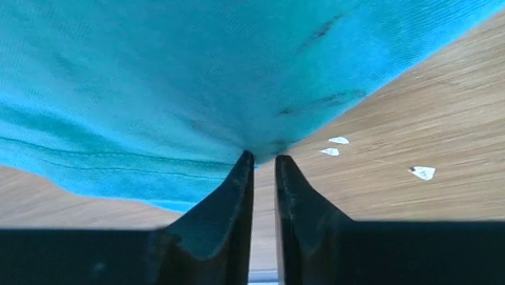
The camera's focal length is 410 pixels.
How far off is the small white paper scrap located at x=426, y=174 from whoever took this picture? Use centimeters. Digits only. 16.0
